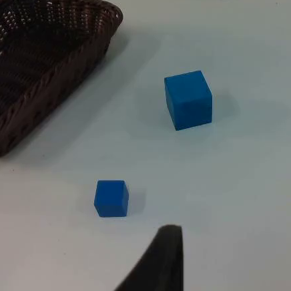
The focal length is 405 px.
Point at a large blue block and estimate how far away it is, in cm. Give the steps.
Position in the image: (187, 100)
Endpoints: (183, 73), (195, 126)
Span in pixels = √((195 − 183)² + (126 − 73)²) = 54 px
Actual span ≈ 6.9 cm
Depth = focal length × actual span ÷ span in pixels = 405 × 6.9 ÷ 54 = 51.8 cm
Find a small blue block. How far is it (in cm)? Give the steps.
Position in the image: (111, 198)
Endpoints: (111, 180), (111, 217)
Span in pixels = 217 − 180 = 37 px
Actual span ≈ 4.0 cm
Depth = focal length × actual span ÷ span in pixels = 405 × 4.0 ÷ 37 = 43.8 cm
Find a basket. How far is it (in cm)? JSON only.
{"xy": [27, 97], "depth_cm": 46.7}
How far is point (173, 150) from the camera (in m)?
0.501
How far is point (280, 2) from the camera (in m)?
0.708
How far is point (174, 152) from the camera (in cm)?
49.8
